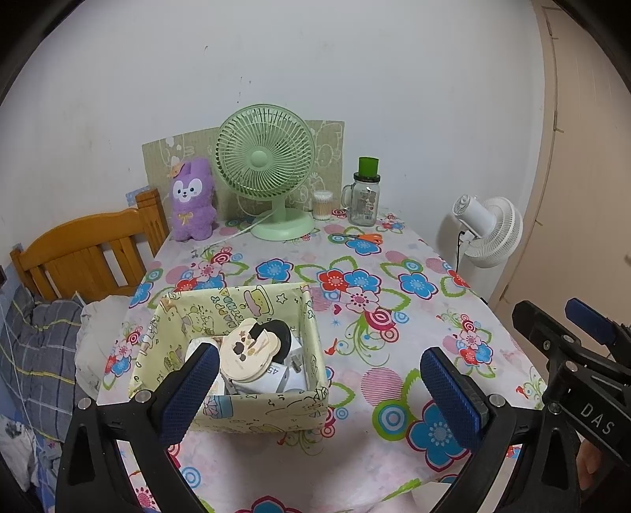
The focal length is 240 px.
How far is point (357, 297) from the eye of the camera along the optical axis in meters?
0.42

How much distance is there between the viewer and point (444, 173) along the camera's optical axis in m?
0.75

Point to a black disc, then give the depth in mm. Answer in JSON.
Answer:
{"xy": [282, 332], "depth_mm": 277}

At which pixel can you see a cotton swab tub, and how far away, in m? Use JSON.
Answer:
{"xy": [323, 205], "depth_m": 0.663}

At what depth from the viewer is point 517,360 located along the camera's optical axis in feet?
0.95

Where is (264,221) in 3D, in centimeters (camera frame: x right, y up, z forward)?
(-14.0, 14.3, 62.1)

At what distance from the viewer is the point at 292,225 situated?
606 mm

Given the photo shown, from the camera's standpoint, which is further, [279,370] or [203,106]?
[203,106]

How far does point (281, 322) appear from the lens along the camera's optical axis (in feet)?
0.96

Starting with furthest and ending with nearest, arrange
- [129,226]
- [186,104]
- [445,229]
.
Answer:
[445,229], [129,226], [186,104]

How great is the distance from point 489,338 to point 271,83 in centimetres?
76.5

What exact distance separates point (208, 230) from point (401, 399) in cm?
58.6

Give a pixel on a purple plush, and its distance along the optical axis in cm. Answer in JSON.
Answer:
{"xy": [194, 201], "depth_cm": 54.4}

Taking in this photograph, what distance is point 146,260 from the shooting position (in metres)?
0.68

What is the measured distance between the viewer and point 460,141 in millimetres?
679

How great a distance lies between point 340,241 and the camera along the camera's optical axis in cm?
58.2

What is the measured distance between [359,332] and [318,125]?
0.56 m

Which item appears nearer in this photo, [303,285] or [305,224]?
[303,285]

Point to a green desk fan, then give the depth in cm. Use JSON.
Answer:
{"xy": [268, 169], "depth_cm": 44.1}

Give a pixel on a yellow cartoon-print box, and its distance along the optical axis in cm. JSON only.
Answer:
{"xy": [260, 410], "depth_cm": 17.5}

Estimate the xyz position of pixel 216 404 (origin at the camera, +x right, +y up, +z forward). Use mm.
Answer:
(-85, -107, 170)

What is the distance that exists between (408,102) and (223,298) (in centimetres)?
75.7
